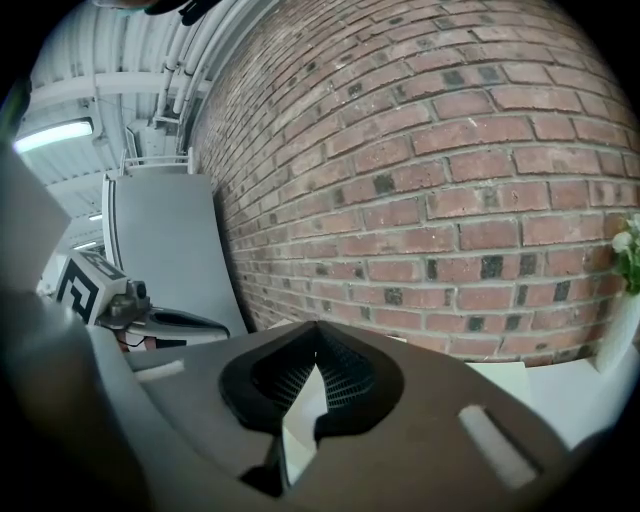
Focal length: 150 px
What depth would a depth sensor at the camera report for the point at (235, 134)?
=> roughly 56.6cm
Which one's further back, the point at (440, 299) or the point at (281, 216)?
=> the point at (281, 216)
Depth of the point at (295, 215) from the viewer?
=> roughly 43.3cm
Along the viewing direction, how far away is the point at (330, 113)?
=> roughly 28.9cm
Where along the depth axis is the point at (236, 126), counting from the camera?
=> roughly 55.1cm
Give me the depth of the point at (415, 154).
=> roughly 21.8cm
